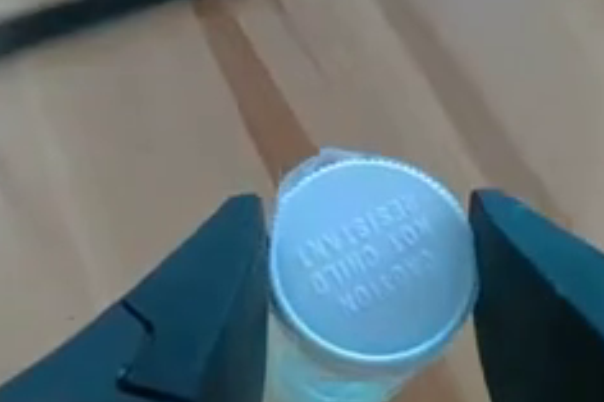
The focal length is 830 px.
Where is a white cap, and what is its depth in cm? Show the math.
Position in the image: (372, 272)
Opposite edges: (372, 157), (372, 367)
Span in pixels = 367 - 157 = 210 px
Actual span ≈ 2.6 cm
Depth = focal length × actual span / span in pixels = 830 × 2.6 / 210 = 10.3 cm
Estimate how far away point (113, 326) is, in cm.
6.9
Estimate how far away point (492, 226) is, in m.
0.093
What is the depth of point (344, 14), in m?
0.207
